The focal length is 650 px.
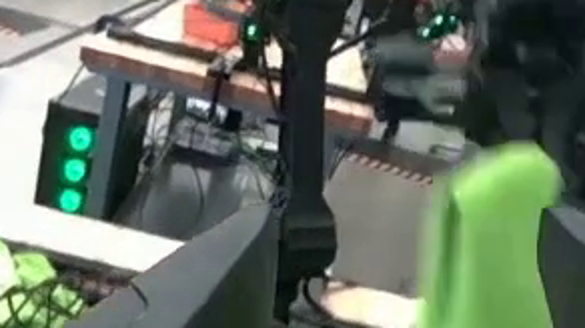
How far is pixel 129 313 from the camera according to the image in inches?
2.78

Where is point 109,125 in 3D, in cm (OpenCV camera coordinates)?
(-52.2, -11.6, 192.4)

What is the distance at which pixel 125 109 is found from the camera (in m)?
1.923

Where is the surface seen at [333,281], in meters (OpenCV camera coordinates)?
(0.057, 0.155, 0.876)

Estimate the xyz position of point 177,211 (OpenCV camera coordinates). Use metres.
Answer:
(-0.404, 0.164, 2.385)

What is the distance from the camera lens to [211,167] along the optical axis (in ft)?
9.084

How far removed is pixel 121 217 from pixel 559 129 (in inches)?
79.32

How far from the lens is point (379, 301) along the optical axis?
0.852 m

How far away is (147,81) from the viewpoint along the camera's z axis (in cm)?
176.3

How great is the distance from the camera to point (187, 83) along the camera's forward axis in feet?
5.759

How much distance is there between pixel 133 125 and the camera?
6.855 feet

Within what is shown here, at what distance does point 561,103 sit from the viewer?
1.219 ft

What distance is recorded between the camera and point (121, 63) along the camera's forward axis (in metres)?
1.750

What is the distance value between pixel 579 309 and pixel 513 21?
31.4 cm

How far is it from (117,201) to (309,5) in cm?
165.9

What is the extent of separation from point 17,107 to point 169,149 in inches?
49.46
